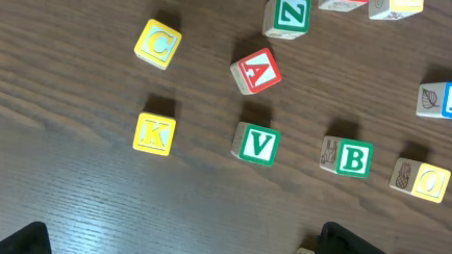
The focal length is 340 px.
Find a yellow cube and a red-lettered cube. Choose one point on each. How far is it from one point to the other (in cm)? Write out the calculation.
Yellow cube: pixel (155, 48), depth: about 27.0 cm
Red-lettered cube: pixel (255, 71), depth: about 27.6 cm
Gap across the image: about 8.3 cm
Depth gap = 27.6 - 27.0 = 0.6 cm
Distance = sqrt(gap across the image^2 + depth gap^2) = sqrt(8.3^2 + 0.6^2) = 8.3 cm
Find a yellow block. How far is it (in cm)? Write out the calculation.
Location: (155, 127)
Edge pixels: (150, 152), (158, 115)
Span in the image = sqrt((158 - 150)^2 + (152 - 115)^2) = 38 px
True span: about 3.0 cm
Distance = focal length * true span / span in the image = 340 * 3.0 / 38 = 26.8 cm
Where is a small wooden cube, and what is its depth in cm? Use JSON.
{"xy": [287, 6], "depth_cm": 27.5}
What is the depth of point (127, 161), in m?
0.30
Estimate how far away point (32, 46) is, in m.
0.29
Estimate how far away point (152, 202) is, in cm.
30.7
